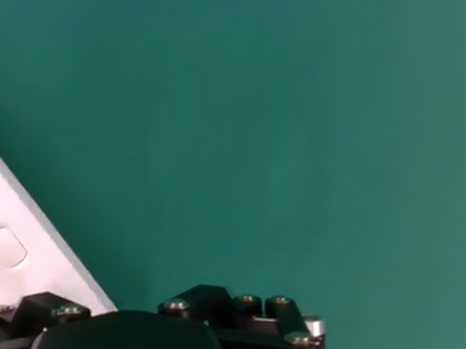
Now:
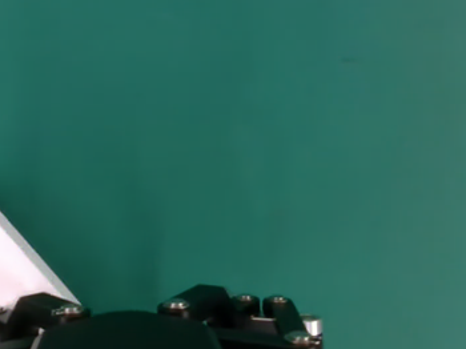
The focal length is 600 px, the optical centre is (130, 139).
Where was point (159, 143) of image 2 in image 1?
[93, 21]
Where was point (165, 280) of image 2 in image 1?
[92, 154]
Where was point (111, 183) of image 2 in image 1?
[44, 57]
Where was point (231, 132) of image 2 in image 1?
[164, 15]
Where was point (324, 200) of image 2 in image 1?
[252, 85]
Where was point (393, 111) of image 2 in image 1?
[326, 1]
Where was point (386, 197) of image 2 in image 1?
[315, 86]
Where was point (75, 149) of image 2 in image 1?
[11, 24]
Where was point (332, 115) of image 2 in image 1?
[265, 2]
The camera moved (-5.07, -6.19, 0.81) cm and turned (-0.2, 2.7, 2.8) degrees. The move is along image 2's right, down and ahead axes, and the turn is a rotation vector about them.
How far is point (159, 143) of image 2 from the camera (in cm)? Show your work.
Same point in image 1: (93, 21)
Lens distortion: small
Without the rotation = (93, 21) rotated by (0.2, -2.7, -2.8) degrees = (59, 21)
Parallax in y = 21 − 143 = -122 px
Pixels from centre = 21 − 139 = -118 px
Depth = (focal length × move down − pixels from centre × move ahead) / parallax = (600 × (-6.19) − (-118) × 0.81) / (-122) = (-3714 − (-95.58)) / (-122) = -3618.42 / (-122) = 29.7 cm
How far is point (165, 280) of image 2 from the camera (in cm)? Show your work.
Same point in image 1: (92, 154)
Lens distortion: small
Without the rotation = (92, 154) rotated by (0.2, -2.7, -2.8) degrees = (64, 155)
Parallax in y = 155 − 280 = -125 px
Pixels from centre = 155 − 139 = 16 px
Depth = (focal length × move down − pixels from centre × move ahead) / parallax = (600 × (-6.19) − 16 × 0.81) / (-125) = (-3714 − 12.96) / (-125) = -3726.96 / (-125) = 29.8 cm
